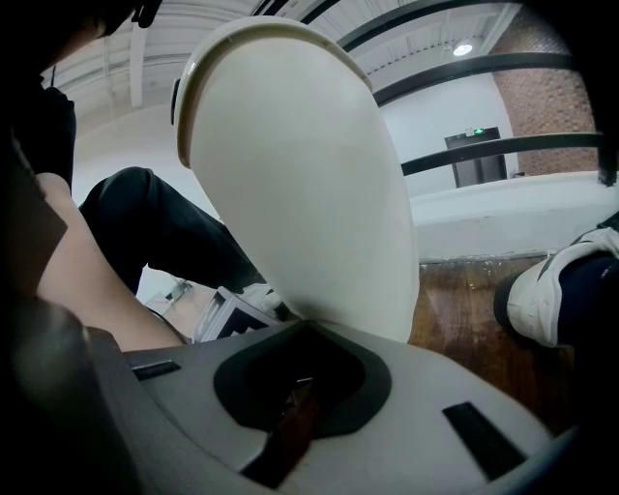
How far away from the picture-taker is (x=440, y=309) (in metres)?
0.205

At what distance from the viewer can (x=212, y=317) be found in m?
0.107

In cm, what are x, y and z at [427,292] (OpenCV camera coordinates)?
(24.6, 9.6, 25.2)

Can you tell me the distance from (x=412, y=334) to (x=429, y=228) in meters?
0.239

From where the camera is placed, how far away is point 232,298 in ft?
0.346

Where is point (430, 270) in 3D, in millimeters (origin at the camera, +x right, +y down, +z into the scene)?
(289, 56, 288)

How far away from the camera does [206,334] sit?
3.78 inches

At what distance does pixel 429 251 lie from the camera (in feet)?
0.988

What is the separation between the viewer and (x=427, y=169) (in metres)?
0.283

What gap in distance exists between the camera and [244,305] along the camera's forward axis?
0.353 feet

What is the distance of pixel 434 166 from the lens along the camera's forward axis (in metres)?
0.267

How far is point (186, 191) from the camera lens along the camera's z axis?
172.9cm

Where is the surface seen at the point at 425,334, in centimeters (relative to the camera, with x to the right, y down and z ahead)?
(19.6, 15.0, 18.8)
